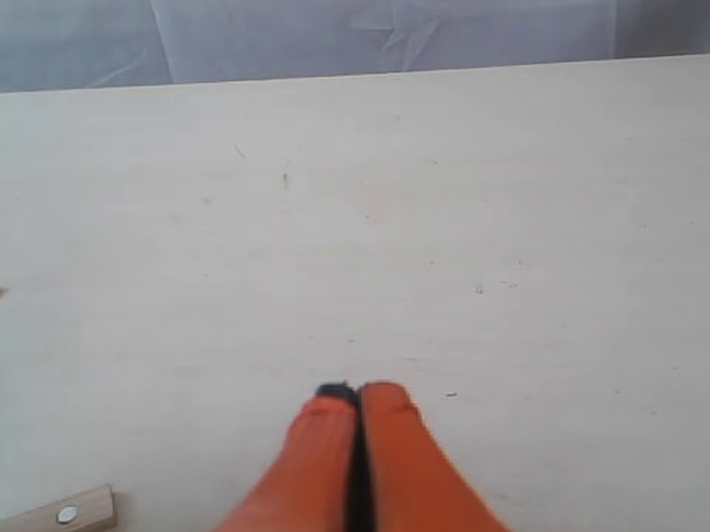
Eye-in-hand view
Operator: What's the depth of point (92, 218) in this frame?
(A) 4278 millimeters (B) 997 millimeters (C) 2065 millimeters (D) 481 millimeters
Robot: (D)
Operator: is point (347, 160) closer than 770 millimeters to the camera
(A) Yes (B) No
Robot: (A)
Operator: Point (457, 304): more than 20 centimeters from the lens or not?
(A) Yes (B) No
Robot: (A)
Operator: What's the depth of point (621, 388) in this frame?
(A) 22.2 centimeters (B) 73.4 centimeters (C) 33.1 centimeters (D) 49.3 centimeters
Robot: (C)
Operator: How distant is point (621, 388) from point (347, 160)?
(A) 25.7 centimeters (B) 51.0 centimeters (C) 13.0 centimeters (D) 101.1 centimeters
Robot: (A)
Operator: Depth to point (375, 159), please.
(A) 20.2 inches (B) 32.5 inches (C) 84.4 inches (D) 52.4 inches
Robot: (A)
